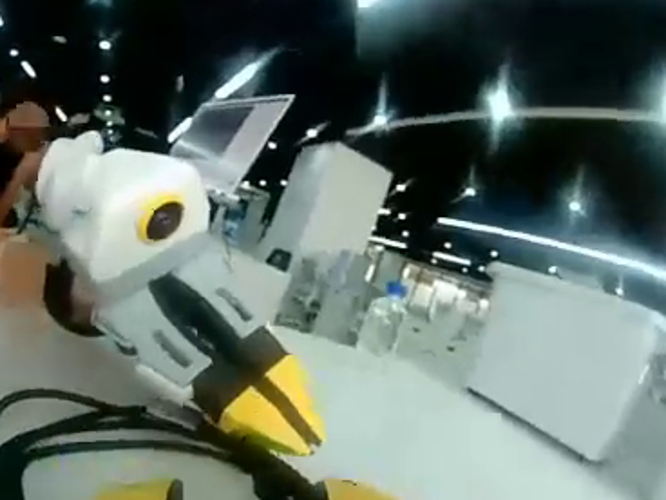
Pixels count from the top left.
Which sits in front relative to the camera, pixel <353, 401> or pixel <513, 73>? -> pixel <353, 401>
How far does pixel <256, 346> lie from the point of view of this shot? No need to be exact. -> about 20 centimetres
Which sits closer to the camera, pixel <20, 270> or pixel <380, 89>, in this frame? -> pixel <20, 270>
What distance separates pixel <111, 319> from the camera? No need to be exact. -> about 17 centimetres
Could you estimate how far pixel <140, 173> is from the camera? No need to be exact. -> about 16 centimetres
